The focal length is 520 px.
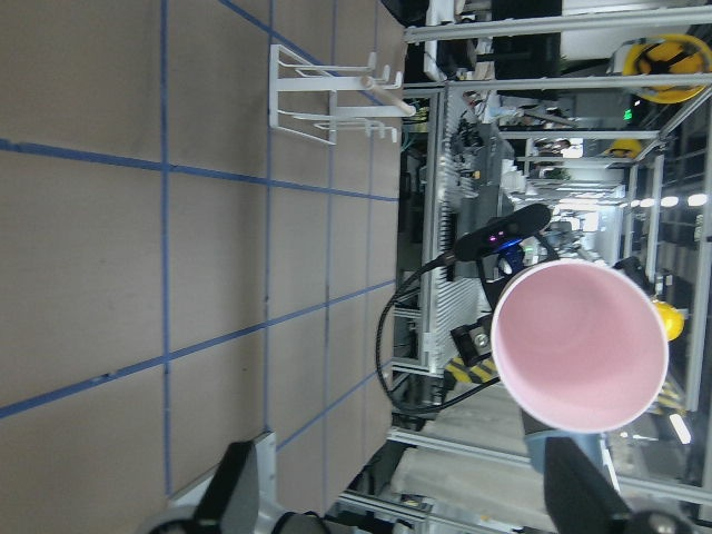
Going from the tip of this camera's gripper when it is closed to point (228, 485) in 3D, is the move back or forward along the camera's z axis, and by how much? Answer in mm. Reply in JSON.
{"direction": "back", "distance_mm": 38}

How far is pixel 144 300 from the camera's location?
0.618 metres

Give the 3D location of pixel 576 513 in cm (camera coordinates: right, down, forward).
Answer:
(5.3, 6.0, 12.6)

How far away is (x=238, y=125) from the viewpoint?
29.96 inches

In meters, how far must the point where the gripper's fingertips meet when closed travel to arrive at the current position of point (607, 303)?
0.250

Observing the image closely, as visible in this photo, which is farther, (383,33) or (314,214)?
(383,33)

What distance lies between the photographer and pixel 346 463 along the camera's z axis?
129.7 centimetres

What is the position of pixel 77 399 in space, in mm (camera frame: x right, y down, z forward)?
(-298, 138, 544)

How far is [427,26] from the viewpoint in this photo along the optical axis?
1491 millimetres

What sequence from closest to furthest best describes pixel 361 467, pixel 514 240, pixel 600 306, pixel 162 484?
pixel 600 306 → pixel 514 240 → pixel 162 484 → pixel 361 467

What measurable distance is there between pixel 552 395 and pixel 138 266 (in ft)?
1.553

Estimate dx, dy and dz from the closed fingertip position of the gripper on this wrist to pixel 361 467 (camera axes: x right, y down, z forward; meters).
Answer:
(-0.007, 0.480, 1.236)

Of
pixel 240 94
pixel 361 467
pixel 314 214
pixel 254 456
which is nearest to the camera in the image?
pixel 254 456

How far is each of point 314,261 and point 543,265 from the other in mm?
728

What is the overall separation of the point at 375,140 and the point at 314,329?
51.6 cm

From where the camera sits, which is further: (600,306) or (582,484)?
(600,306)

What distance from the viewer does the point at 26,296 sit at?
481 millimetres

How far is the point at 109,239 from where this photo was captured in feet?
1.848

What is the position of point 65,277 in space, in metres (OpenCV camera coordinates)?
(-0.295, 0.008, 0.516)

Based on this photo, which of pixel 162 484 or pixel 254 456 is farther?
pixel 162 484

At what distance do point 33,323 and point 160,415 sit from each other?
0.746 ft

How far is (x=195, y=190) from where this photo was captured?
686mm

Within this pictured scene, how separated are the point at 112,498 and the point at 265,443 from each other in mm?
320

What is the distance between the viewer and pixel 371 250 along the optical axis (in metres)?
1.332

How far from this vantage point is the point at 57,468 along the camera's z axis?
1.732 feet

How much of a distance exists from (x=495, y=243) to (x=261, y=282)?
0.499 metres

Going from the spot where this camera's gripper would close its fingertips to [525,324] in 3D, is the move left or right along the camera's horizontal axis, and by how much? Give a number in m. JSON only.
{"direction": "right", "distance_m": 0.110}
